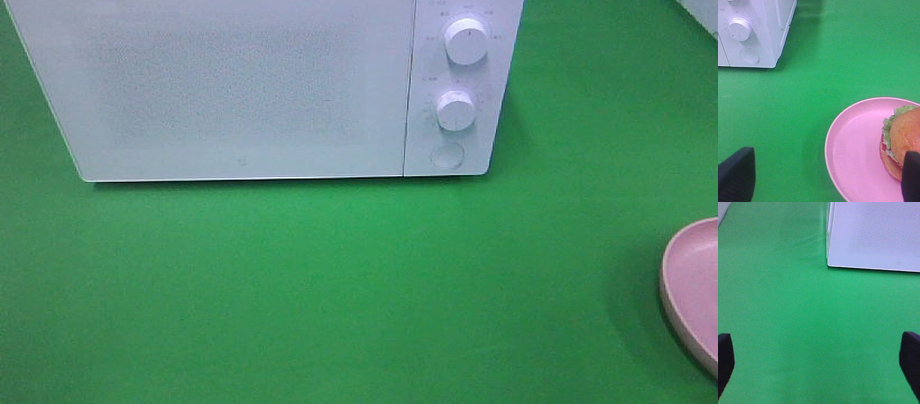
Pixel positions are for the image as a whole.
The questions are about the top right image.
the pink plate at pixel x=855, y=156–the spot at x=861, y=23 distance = 39.0 cm
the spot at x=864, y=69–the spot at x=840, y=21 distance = 19.5 cm
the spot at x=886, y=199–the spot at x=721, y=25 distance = 39.3 cm
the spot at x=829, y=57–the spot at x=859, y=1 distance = 26.6 cm
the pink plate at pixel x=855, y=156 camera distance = 39.3 cm
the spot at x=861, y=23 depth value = 66.0 cm
